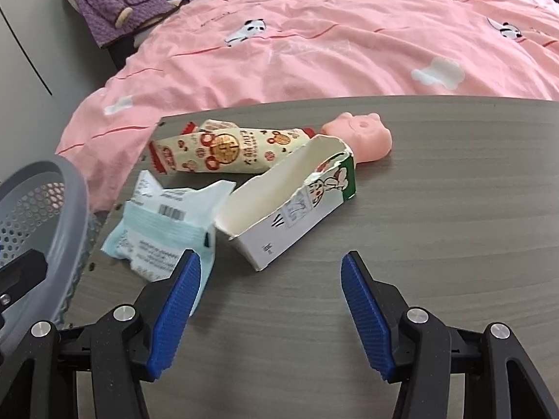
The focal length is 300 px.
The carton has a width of four centimetres.
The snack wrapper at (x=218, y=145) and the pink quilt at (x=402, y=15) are fifty-one centimetres apart.
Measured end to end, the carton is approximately eight centimetres.
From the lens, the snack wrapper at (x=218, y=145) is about twenty centimetres away.
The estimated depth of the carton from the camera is fifteen centimetres.
